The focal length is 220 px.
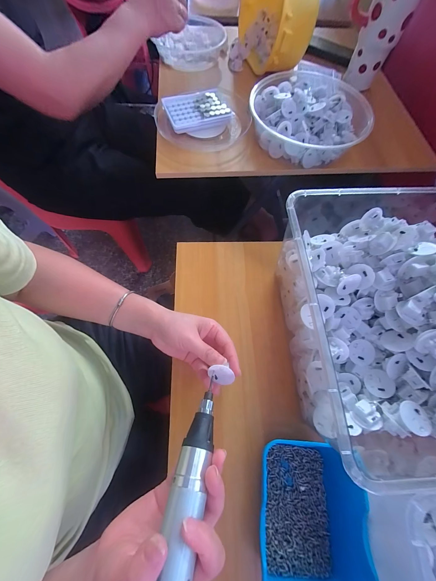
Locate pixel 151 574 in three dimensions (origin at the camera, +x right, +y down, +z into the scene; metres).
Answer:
(-0.044, 0.187, 0.146)

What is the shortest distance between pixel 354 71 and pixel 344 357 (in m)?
0.811

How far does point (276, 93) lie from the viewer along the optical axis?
461 mm

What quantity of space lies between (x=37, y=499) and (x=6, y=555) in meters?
0.028

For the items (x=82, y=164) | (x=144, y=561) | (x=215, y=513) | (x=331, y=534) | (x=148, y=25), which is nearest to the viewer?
(x=144, y=561)

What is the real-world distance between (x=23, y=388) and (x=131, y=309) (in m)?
0.141

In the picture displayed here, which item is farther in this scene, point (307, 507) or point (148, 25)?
point (148, 25)

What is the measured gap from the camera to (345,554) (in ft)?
0.795

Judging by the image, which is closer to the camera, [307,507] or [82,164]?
[307,507]

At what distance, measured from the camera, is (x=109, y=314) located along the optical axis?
302 millimetres

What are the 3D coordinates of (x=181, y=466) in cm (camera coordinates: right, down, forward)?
(-3.3, 15.7, 19.8)

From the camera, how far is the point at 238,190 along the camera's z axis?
2.253ft

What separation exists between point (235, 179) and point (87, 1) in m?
1.190

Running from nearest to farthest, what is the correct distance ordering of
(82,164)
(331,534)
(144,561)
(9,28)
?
(144,561) < (331,534) < (9,28) < (82,164)

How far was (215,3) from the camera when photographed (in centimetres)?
113.2

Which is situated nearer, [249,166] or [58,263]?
[58,263]

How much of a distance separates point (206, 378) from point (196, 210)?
22.65 inches

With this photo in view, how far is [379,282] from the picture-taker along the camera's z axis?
0.289 metres

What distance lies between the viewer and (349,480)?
0.251 m

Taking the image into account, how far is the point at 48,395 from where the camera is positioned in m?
0.181

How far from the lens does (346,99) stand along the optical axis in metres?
0.507

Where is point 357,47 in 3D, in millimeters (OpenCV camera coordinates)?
(376, -654, 605)

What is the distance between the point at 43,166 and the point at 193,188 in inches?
14.72
